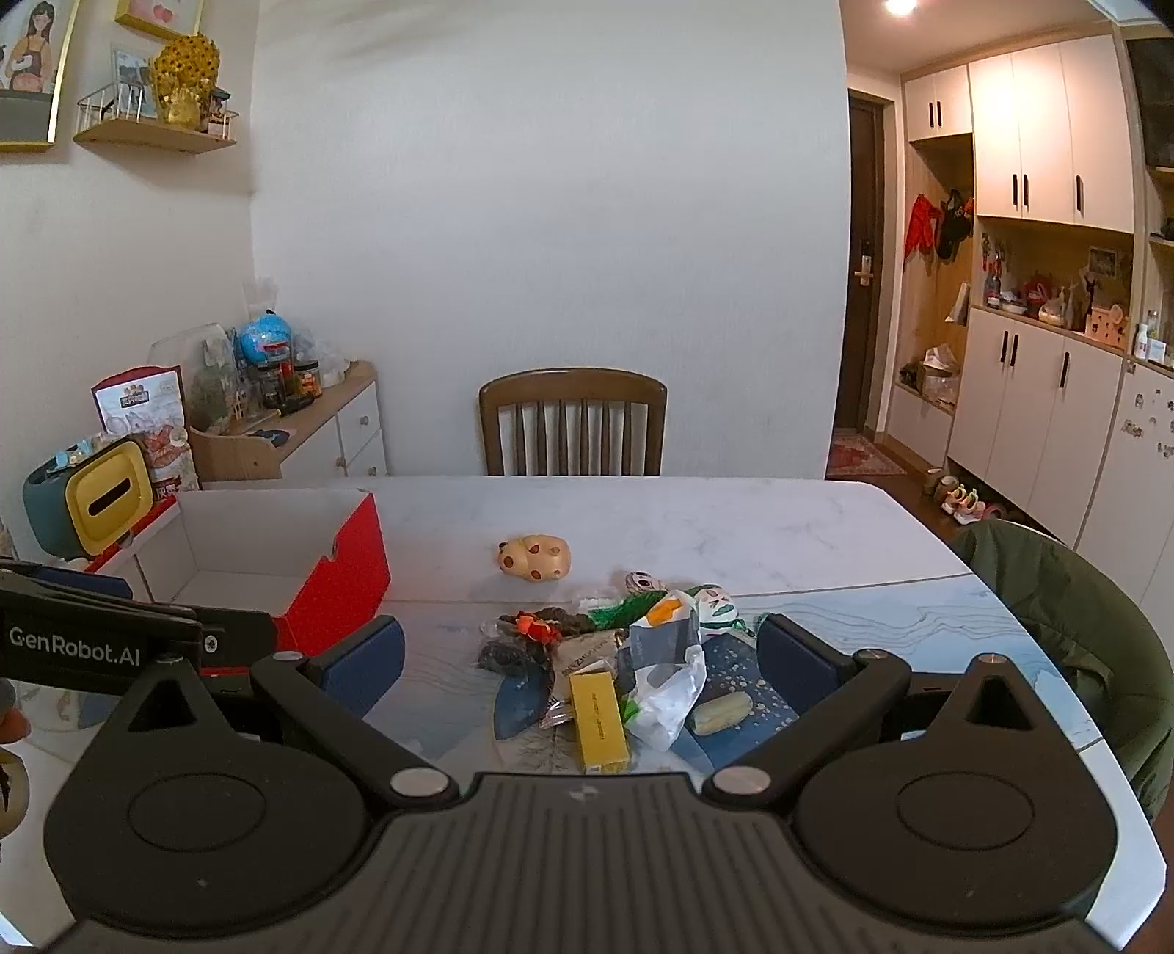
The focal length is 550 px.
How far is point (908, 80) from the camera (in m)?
2.001
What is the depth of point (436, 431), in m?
1.455
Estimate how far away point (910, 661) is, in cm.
43.1
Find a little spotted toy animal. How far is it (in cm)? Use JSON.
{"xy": [532, 558], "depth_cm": 55.0}
